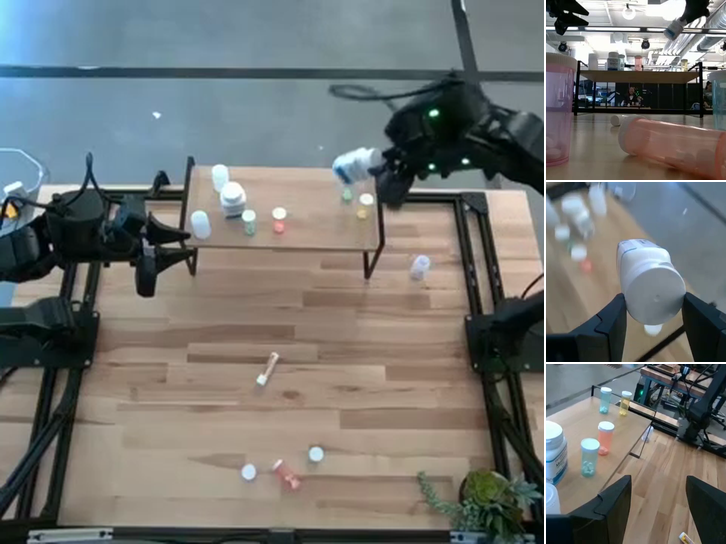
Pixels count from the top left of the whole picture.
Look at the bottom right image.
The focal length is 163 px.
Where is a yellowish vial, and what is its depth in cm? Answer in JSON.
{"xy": [625, 402], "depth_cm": 42.9}
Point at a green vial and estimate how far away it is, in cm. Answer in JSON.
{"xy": [590, 457], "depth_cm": 23.8}
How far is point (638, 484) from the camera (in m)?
0.475
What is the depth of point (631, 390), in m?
3.294
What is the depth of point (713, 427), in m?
2.877
